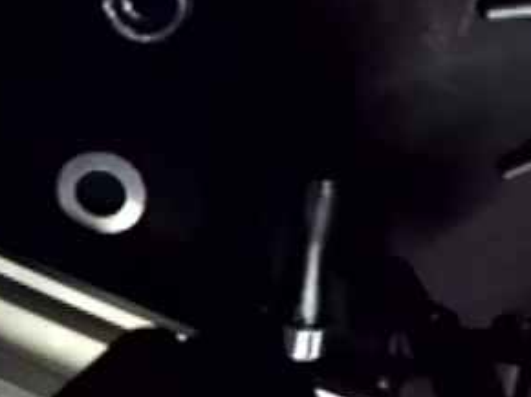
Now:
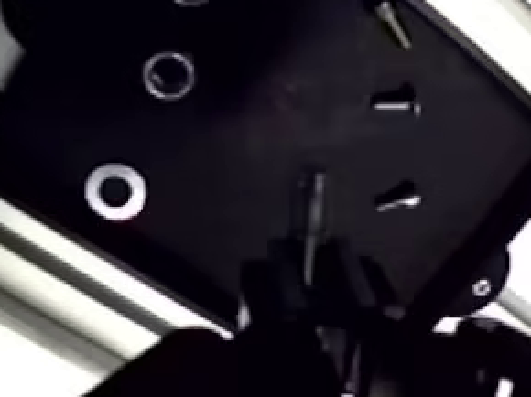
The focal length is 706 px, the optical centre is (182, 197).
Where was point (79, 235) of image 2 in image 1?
[50, 266]
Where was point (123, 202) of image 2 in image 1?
[115, 207]
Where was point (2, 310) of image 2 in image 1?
out of view
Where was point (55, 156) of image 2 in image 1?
[2, 151]
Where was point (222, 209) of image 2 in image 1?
[266, 201]
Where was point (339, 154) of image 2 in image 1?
[438, 97]
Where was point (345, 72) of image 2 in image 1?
out of view
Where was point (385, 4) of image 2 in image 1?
out of view
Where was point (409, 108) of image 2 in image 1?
out of view
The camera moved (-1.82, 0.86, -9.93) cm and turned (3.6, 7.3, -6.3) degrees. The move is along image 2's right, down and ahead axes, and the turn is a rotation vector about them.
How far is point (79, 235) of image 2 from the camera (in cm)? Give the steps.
In image 1: (50, 266)
Lens distortion: small
Corrected for the turn = (50, 266) rotated by (-3.6, -7.3, 6.3) degrees = (-57, 294)
Parallax in x = -57 - 79 = -136 px
Pixels from centre = -57 - 182 = -239 px
Depth = (focal length * move right - pixels from centre * move ahead) / parallax = (706 * (-1.82) - (-239) * (-9.93)) / (-136) = (-1284.92 - 2373.27) / (-136) = -3658.19 / (-136) = 26.9 cm
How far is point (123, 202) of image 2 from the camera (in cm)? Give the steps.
In image 1: (115, 207)
Lens distortion: small
Corrected for the turn = (115, 207) rotated by (-3.6, -7.3, 6.3) degrees = (19, 239)
Parallax in x = 19 - 123 = -104 px
Pixels from centre = 19 - 182 = -163 px
Depth = (focal length * move right - pixels from centre * move ahead) / parallax = (706 * (-1.82) - (-163) * (-9.93)) / (-104) = (-1284.92 - 1618.59) / (-104) = -2903.51 / (-104) = 27.9 cm
